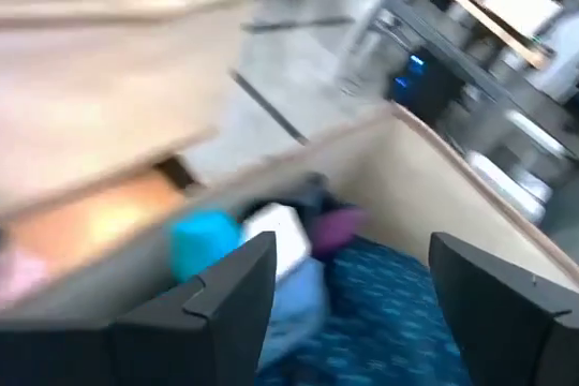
| fingertips to the small white tag at pixel (276, 219) | 0.115 meters |
